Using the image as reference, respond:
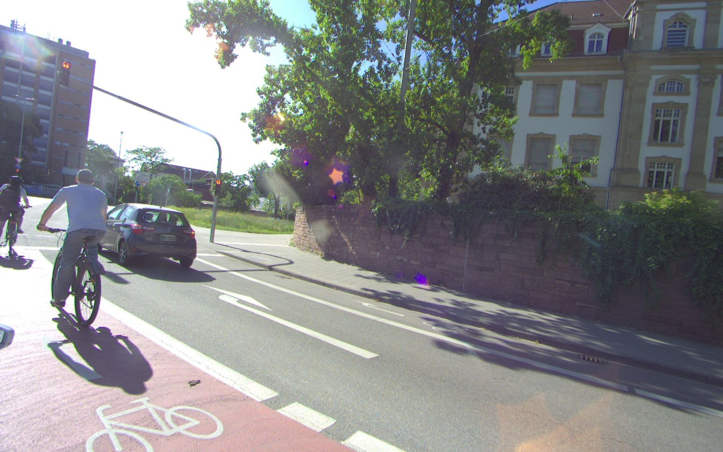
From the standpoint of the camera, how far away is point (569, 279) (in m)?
9.43

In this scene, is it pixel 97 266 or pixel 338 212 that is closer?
pixel 97 266

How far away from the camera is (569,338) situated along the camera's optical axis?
715 cm

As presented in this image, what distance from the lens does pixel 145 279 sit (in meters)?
7.87

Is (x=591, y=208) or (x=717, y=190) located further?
(x=717, y=190)

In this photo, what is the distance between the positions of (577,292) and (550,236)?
58.3 inches

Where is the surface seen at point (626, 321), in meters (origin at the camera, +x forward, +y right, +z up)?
(8.68, 6.15, -1.93)

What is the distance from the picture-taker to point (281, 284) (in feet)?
31.9

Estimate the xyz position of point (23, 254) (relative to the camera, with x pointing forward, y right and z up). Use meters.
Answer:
(8.78, -8.04, -0.41)

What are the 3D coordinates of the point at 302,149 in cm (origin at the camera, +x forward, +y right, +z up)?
(1703, -279, 382)

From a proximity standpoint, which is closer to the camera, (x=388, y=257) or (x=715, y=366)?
(x=715, y=366)

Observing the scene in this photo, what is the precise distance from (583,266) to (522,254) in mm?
1495

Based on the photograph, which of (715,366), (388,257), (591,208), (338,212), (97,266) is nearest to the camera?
(97,266)

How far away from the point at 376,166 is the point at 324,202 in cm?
534

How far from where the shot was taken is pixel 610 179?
27129mm

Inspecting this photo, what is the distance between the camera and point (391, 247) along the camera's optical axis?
44.1 feet

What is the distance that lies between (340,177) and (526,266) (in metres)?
8.98

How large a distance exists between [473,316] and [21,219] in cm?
1079

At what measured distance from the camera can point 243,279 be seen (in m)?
9.73

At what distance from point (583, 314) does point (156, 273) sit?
409 inches

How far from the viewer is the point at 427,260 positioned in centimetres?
1222

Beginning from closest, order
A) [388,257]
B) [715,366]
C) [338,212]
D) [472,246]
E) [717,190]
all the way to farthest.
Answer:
[715,366], [472,246], [388,257], [338,212], [717,190]

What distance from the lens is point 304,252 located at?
18.9 m
